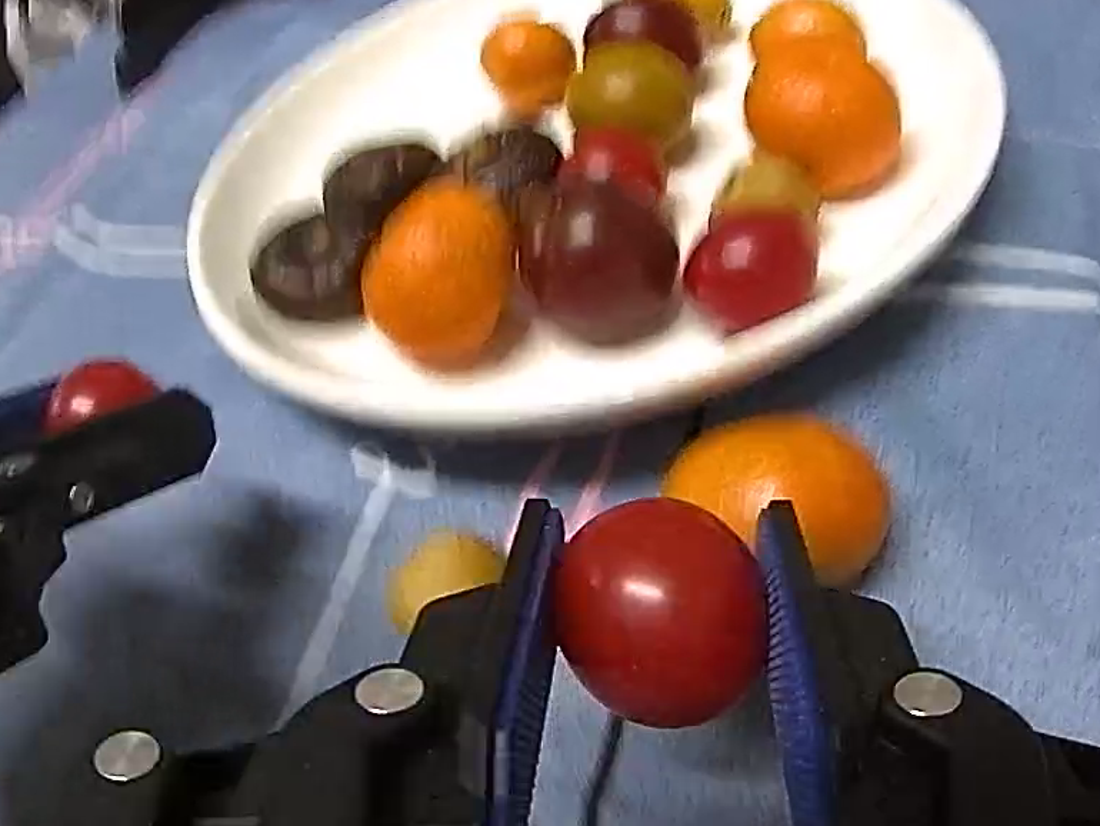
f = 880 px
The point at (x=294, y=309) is 2.2 cm above the tabletop.
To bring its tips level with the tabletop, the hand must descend 4.7 cm.
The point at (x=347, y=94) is 2.0 cm above the tabletop.
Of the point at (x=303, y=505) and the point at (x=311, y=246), the point at (x=303, y=505) is lower.
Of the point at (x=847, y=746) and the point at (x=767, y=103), the point at (x=767, y=103) is lower.
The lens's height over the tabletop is 16.1 cm.
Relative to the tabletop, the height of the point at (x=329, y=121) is 1.8 cm.
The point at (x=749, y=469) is 3.2 cm above the tabletop.
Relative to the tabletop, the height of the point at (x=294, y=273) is 2.8 cm.
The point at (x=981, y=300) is 0.0 cm above the tabletop.
